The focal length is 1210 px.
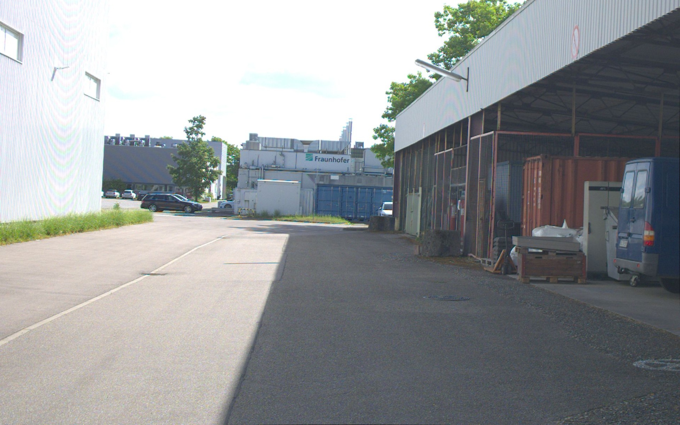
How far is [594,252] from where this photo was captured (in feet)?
75.2

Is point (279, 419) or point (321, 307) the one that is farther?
point (321, 307)

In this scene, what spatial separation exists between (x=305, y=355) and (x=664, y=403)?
3745 mm

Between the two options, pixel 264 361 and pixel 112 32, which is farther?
pixel 112 32

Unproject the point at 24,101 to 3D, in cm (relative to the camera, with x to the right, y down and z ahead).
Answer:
(-1051, -356, 4078)

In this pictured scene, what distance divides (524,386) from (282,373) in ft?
6.90

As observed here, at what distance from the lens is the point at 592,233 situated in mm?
25357

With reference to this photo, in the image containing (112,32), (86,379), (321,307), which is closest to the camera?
(86,379)

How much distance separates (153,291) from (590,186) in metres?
11.5

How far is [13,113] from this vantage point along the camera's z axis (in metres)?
39.4

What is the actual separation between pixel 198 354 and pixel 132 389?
2099mm

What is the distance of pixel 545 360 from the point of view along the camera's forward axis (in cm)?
1198

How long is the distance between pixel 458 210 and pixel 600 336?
26.2 meters

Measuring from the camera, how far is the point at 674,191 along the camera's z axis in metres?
19.5

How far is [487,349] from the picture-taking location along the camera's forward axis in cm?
1269

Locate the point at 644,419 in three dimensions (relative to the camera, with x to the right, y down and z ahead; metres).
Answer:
(2.20, 1.51, 8.69)

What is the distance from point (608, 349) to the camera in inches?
506

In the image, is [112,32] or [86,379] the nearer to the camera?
[86,379]

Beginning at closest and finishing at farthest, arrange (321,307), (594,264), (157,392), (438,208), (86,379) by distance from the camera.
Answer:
(157,392)
(86,379)
(321,307)
(594,264)
(438,208)

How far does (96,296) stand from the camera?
18382mm

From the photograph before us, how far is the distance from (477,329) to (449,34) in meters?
56.4

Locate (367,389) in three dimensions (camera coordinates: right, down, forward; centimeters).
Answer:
(24, 146, 983)

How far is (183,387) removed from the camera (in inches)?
382
